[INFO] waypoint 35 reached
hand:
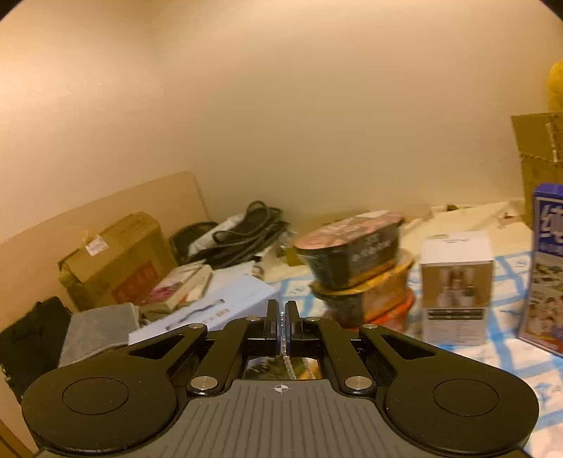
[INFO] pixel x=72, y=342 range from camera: 0.401 meters
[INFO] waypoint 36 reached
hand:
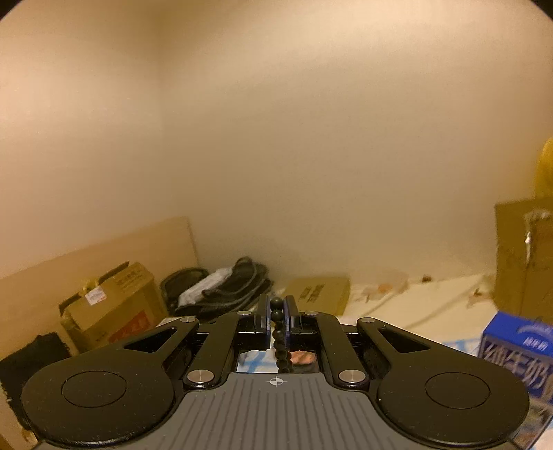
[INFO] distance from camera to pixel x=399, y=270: 1.167 meters
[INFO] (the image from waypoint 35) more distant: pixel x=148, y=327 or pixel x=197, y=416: pixel x=148, y=327
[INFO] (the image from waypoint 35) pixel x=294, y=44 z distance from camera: 0.996 meters
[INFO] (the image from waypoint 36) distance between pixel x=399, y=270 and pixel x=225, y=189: 1.015 meters
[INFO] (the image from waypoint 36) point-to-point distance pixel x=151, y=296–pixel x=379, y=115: 1.273 meters
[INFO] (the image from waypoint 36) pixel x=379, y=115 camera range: 1.022 meters
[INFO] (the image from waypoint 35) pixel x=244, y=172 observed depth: 1.364 meters
